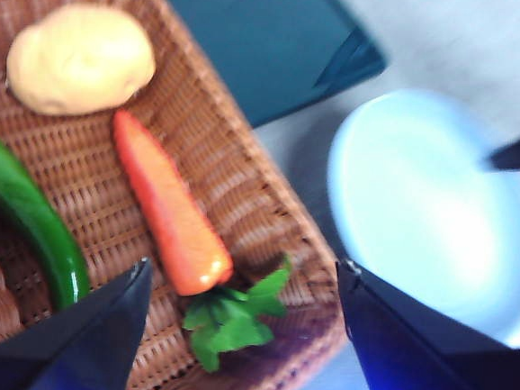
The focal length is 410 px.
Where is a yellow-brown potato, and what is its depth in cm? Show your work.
Location: (80, 58)
Edge pixels: (79, 3), (82, 114)
Size in pixels = sqrt((82 - 79)**2 + (114 - 3)**2) = 111 px
Actual size ~ 7.0 cm
Distance from the camera = focal length * actual size / size in pixels = 410 * 7.0 / 111 = 25.9 cm
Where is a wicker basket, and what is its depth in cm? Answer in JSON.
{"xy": [248, 190], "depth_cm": 27.3}
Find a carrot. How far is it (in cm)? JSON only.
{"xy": [172, 211], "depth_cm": 25.1}
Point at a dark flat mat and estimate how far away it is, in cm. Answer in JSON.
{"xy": [266, 40], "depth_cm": 40.7}
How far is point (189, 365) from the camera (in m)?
0.085
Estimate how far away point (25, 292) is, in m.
0.234
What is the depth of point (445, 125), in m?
0.407
